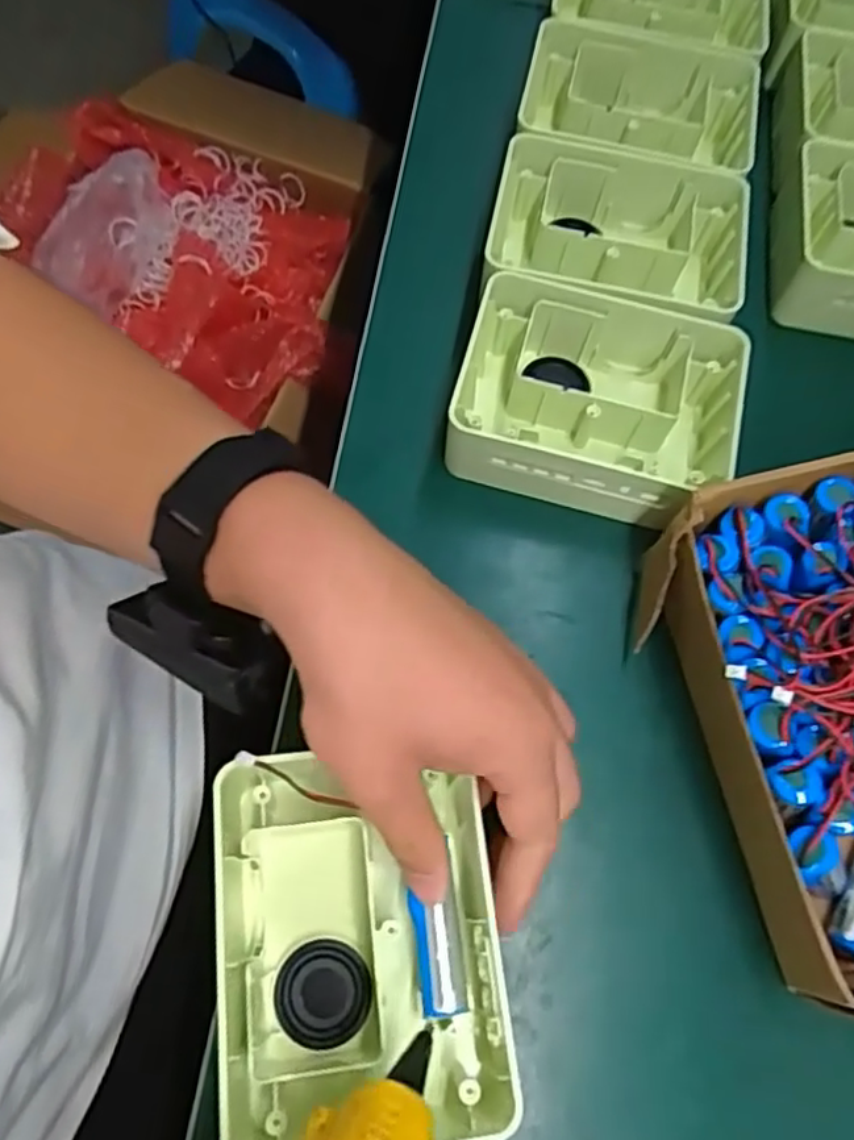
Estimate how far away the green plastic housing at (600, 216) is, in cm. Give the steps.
Edges: (495, 203), (747, 250)
Physical size ~ 14.9 cm
Apparent size = sqrt((747 - 495)**2 + (250 - 203)**2) = 256 px
Focal length ~ 790 px
Depth = focal length * physical size / apparent size = 790 * 14.9 / 256 = 46.0 cm
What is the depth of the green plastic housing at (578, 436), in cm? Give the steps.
Edges: (459, 368), (738, 440)
Physical size ~ 15.3 cm
Apparent size = sqrt((738 - 459)**2 + (440 - 368)**2) = 288 px
Depth = focal length * physical size / apparent size = 790 * 15.3 / 288 = 42.0 cm
